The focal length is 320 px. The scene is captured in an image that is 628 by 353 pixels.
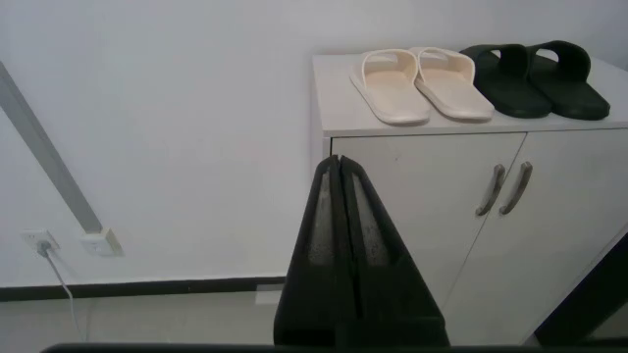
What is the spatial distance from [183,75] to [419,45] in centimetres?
39.9

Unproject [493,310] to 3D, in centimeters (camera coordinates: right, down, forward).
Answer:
(34.6, 24.8, 60.5)

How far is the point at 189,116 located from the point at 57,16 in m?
0.227

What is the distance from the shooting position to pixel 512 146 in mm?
358

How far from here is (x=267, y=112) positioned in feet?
1.906

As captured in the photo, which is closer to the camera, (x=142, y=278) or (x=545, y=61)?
(x=545, y=61)

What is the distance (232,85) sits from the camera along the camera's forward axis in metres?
0.547

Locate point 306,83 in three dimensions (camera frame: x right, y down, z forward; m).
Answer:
(-0.009, -0.167, 0.551)

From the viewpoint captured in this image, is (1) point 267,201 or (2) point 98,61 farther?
(1) point 267,201

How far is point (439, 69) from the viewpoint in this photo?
0.407 m

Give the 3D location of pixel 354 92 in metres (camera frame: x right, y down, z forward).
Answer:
(0.053, -0.110, 0.398)

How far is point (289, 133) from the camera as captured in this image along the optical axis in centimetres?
60.9

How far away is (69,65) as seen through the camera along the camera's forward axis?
50.9cm

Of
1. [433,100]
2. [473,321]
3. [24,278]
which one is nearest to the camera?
[433,100]

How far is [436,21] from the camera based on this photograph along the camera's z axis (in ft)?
1.688

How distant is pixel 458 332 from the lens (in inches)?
26.15

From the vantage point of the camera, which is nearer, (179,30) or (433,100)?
(433,100)

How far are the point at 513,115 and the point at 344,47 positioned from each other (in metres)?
0.284

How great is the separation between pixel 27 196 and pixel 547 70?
955 mm

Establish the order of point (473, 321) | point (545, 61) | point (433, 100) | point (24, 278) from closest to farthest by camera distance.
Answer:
point (433, 100), point (545, 61), point (473, 321), point (24, 278)

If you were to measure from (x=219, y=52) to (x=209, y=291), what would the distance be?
652 millimetres

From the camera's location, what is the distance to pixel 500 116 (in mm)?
354

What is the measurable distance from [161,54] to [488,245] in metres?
0.585
